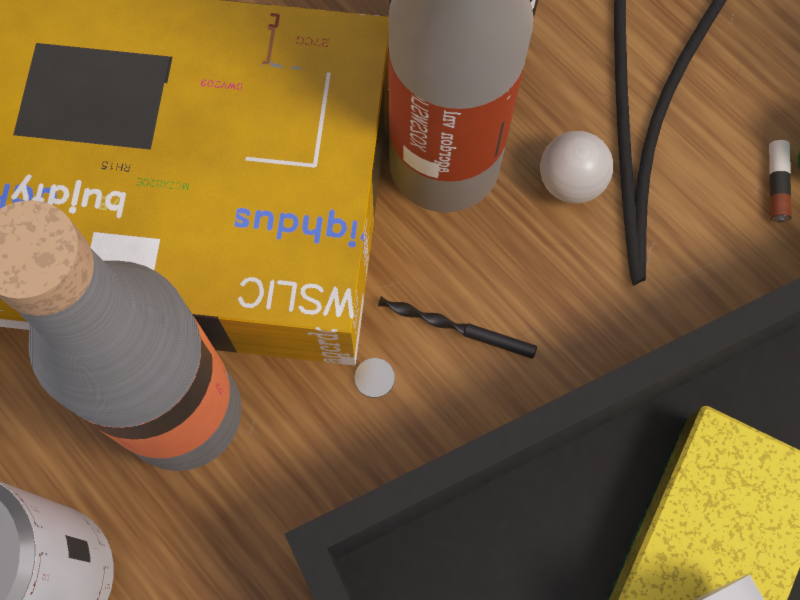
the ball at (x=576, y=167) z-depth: 51.9 cm.
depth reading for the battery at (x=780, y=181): 54.5 cm.
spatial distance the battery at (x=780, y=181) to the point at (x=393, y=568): 28.4 cm.
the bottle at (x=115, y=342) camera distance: 34.7 cm.
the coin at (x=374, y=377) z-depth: 52.0 cm.
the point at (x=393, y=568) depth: 49.1 cm.
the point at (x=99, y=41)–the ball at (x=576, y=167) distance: 24.5 cm.
